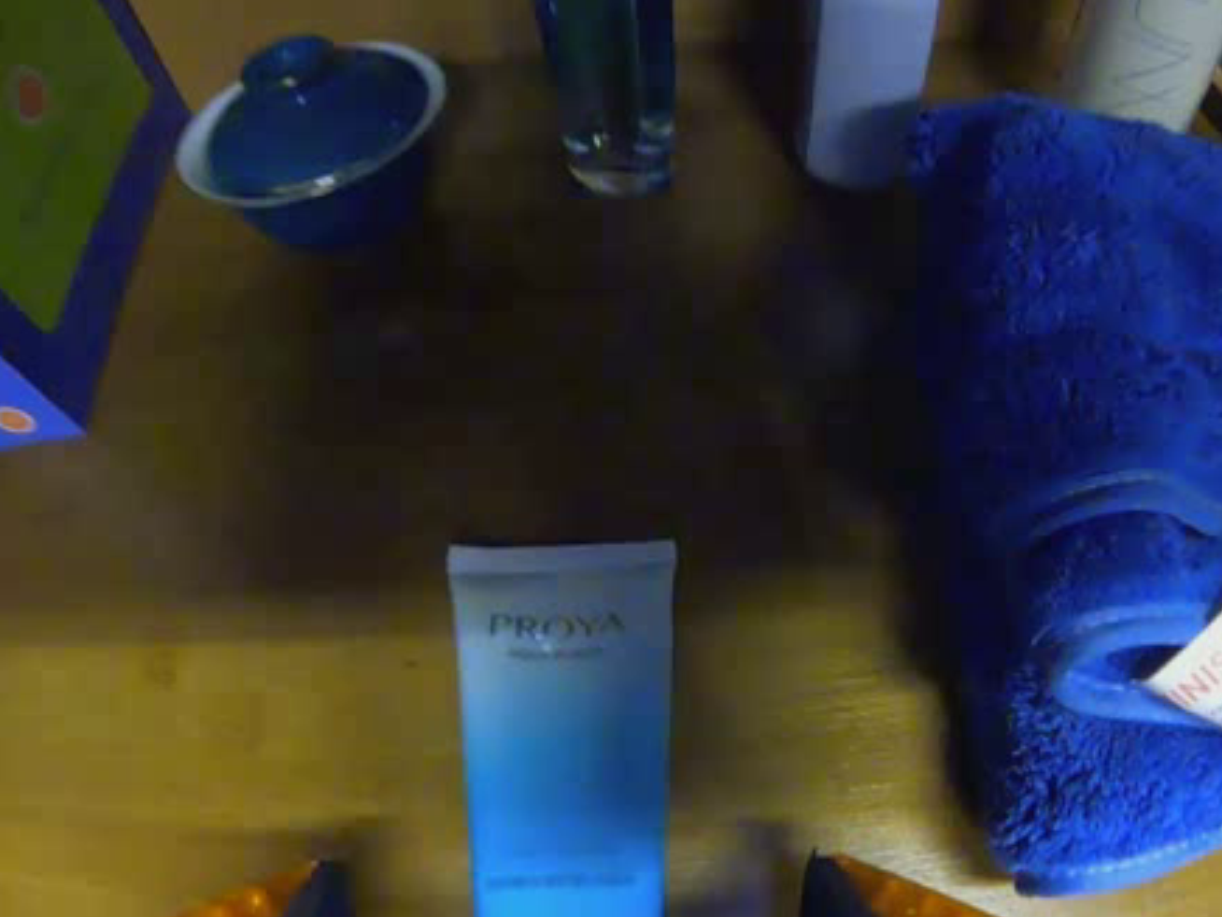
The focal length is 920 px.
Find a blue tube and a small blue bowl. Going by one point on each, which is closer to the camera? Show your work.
Blue tube: at (564, 607), depth ~ 18.5 cm
Small blue bowl: at (301, 150), depth ~ 21.5 cm
Depths: 18.5 < 21.5
Closer to the camera: blue tube
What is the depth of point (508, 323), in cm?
22.3
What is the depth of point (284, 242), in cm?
24.3
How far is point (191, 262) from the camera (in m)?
0.255
